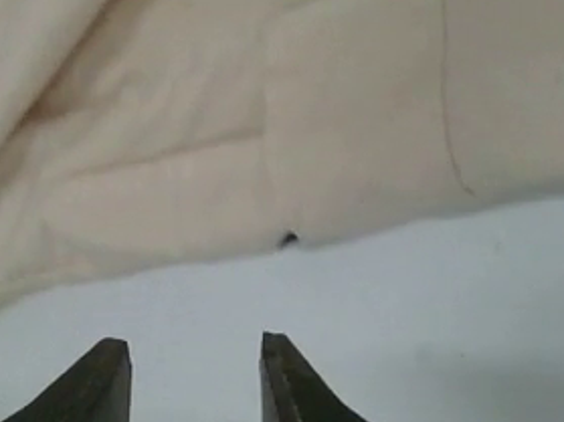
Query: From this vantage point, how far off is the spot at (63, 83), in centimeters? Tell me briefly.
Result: In this image, the depth of the spot at (63, 83) is roughly 38.3 centimeters.
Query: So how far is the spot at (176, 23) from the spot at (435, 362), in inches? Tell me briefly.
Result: The straight-line distance between the spot at (176, 23) and the spot at (435, 362) is 6.9 inches.
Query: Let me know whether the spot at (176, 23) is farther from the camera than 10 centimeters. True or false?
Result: true
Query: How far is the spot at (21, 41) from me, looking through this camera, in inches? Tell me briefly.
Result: From the viewpoint of this photo, the spot at (21, 41) is 14.6 inches away.
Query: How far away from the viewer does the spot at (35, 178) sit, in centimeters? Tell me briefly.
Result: Looking through the camera, the spot at (35, 178) is about 40.9 centimeters away.
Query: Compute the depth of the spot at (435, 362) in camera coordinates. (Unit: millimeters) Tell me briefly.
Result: The distance from the camera to the spot at (435, 362) is 286 millimeters.
